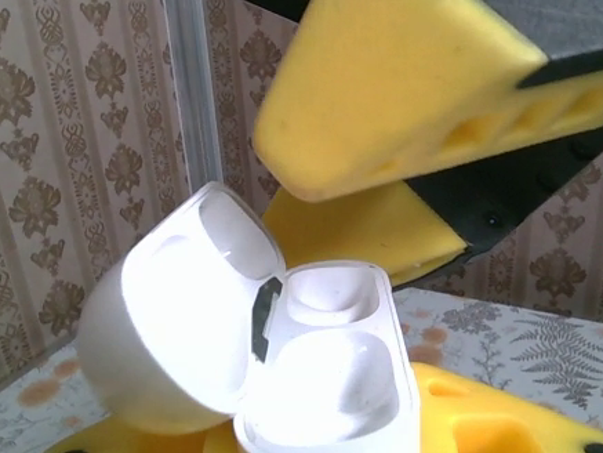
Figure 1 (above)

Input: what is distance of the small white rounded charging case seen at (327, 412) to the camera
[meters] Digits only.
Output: 0.061
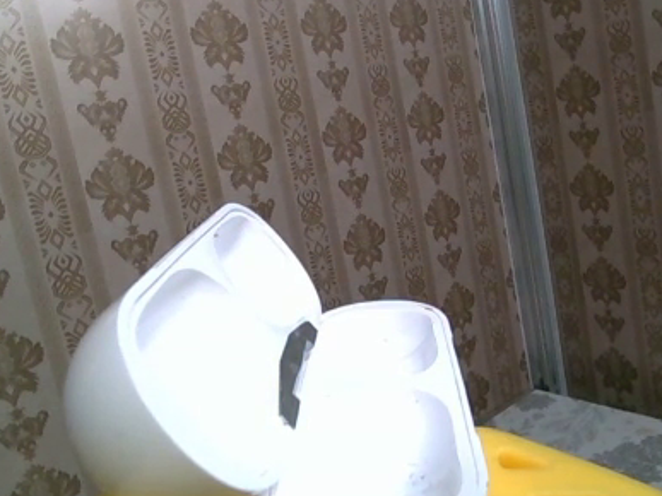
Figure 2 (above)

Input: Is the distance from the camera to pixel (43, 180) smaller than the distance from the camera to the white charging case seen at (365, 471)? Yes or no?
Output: No
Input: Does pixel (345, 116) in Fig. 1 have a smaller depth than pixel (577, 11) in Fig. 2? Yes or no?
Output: Yes
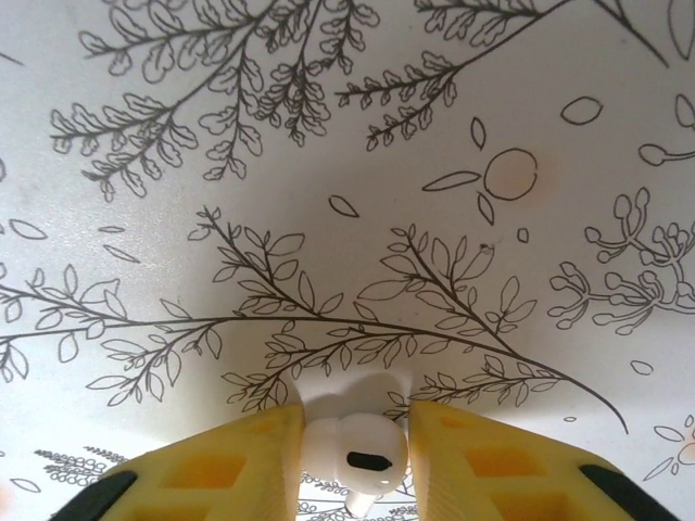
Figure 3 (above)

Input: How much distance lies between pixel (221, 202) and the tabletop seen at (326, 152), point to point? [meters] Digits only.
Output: 0.018
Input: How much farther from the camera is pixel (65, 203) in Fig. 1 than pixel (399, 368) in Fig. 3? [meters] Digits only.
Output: 0.589
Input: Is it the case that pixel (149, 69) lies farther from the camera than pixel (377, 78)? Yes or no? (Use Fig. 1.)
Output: Yes
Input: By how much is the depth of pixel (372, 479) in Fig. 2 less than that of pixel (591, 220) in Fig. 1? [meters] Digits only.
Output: 0.572
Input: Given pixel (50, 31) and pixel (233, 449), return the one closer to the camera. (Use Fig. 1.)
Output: pixel (233, 449)
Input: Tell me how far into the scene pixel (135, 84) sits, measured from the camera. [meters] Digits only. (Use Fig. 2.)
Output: 0.675
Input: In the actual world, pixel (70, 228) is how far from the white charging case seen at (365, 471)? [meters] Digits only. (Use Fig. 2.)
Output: 0.633
